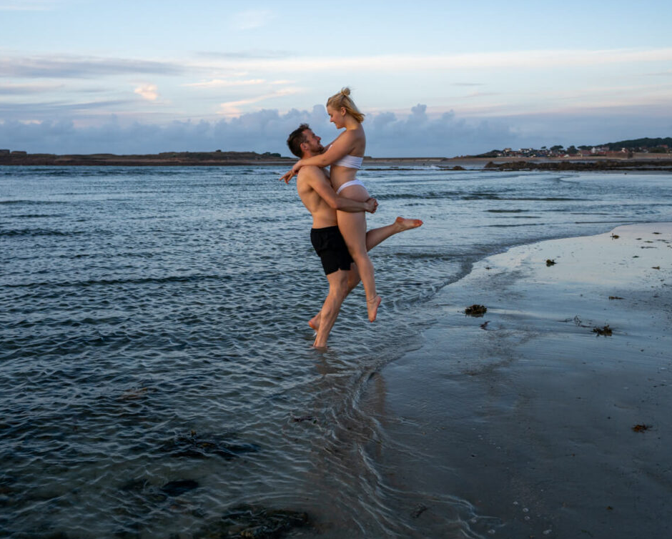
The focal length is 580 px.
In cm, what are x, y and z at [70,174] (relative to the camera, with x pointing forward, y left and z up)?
(7674, 3482, 1243)

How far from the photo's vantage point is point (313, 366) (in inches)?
247

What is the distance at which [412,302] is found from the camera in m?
9.18

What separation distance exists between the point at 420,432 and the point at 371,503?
104cm

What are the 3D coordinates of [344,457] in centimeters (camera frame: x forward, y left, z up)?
(422, -6, -136)

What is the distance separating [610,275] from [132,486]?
9.12 metres

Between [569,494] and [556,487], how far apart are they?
90mm

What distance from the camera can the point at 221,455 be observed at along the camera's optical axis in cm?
431

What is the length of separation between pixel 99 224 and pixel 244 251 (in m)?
9.16

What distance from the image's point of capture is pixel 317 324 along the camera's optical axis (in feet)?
23.0

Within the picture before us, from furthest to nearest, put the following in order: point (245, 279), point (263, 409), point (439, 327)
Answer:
point (245, 279) → point (439, 327) → point (263, 409)

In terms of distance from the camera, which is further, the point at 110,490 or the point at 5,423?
the point at 5,423

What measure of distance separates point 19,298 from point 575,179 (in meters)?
52.8

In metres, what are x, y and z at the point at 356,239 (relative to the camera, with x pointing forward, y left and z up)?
(6.29, -0.22, 0.32)

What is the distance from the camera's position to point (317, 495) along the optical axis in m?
3.73

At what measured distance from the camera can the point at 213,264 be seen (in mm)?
12844

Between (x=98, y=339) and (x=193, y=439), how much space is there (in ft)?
10.8

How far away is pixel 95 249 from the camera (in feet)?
49.4

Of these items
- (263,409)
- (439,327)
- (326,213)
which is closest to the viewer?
(263,409)

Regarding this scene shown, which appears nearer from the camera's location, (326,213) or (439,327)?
(326,213)

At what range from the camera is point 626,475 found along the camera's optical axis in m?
3.72

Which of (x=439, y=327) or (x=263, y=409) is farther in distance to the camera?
(x=439, y=327)

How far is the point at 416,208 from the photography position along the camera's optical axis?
95.2ft
